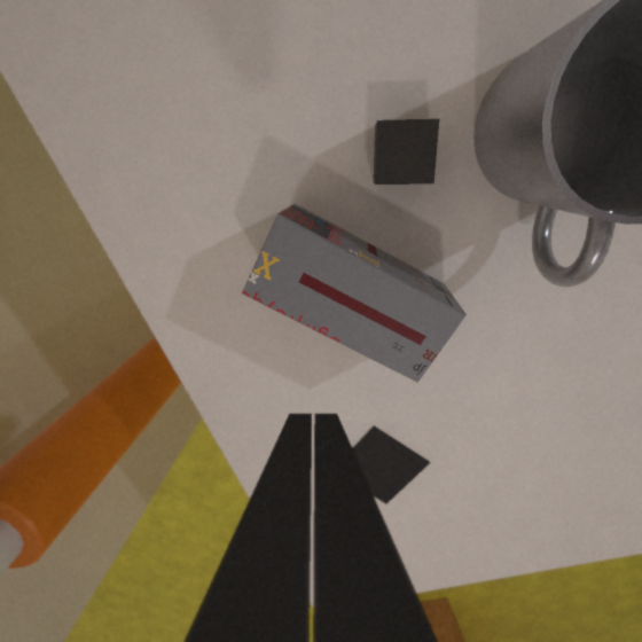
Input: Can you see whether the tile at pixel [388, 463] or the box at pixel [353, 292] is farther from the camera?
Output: the tile
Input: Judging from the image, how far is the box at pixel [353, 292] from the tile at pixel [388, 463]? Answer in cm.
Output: ~17.6 cm
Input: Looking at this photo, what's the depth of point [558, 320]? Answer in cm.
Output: ~26.8 cm
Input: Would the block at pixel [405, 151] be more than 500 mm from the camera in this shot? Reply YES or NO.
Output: NO
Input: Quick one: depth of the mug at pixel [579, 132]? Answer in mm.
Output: ~223 mm
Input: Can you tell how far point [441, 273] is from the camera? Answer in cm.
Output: ~26.3 cm
